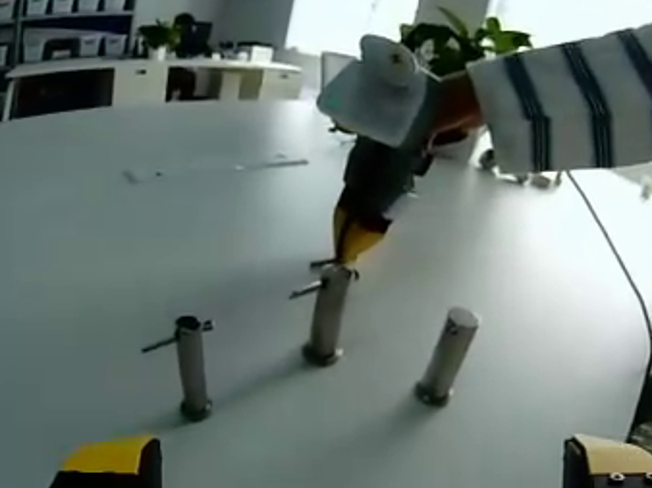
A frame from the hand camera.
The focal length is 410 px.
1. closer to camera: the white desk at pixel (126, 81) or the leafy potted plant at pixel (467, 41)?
The leafy potted plant
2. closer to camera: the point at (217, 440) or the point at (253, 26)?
The point at (217, 440)
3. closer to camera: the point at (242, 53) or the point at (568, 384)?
The point at (568, 384)
